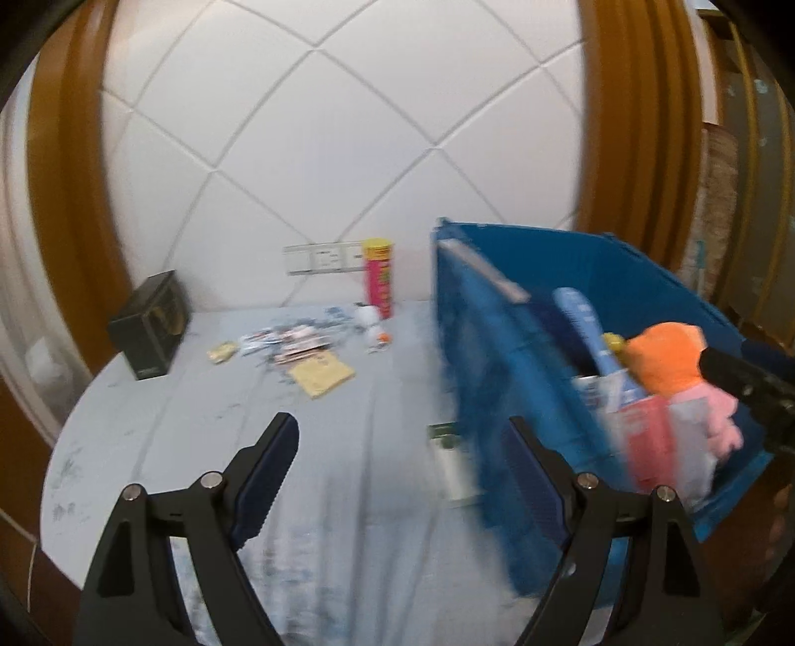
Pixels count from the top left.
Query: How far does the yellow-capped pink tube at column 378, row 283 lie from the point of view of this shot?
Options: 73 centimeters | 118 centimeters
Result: 73 centimeters
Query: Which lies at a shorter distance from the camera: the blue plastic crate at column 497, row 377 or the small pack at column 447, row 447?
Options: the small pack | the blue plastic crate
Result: the blue plastic crate
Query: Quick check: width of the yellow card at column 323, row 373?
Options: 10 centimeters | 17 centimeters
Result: 10 centimeters
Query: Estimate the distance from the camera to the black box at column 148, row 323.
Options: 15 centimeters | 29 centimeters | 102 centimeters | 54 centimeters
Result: 54 centimeters
